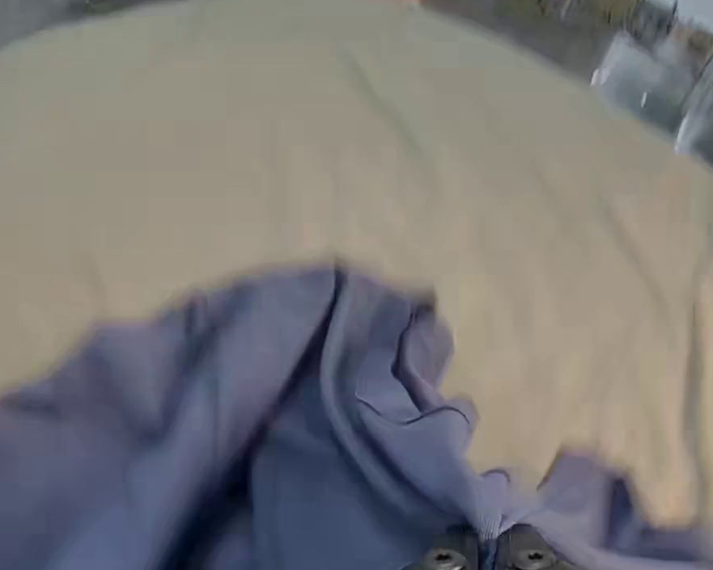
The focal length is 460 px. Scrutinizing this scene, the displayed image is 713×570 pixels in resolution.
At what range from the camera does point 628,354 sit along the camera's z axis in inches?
11.48

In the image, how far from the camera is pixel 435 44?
0.74m

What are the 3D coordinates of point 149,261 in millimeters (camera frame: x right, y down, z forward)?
(-131, -16, 277)

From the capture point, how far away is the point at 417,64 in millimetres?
627

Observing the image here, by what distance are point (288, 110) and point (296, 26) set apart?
12.73 inches

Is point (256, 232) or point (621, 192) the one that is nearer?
point (256, 232)

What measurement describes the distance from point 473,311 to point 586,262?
14.3 cm

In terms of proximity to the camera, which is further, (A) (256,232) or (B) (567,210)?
(B) (567,210)

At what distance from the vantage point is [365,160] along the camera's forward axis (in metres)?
0.40

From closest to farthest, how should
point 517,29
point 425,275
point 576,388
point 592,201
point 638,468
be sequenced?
point 638,468 < point 576,388 < point 425,275 < point 592,201 < point 517,29

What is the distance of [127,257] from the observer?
277 mm

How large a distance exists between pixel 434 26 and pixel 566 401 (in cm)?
85.1

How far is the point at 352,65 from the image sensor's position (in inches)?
22.36

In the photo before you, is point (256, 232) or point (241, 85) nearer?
point (256, 232)

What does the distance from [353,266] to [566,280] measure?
0.560ft

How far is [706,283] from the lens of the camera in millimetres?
389

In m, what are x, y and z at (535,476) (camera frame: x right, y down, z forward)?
(0.091, 0.102, 0.215)

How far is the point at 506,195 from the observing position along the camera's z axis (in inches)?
16.08

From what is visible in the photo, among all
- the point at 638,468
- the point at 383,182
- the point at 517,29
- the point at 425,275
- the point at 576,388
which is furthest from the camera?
the point at 517,29

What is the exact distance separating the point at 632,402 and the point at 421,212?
0.21 metres

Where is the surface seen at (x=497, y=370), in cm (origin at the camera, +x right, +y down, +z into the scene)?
(8.3, 5.1, 26.3)

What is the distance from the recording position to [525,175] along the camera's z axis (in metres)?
0.45

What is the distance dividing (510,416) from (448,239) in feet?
0.49
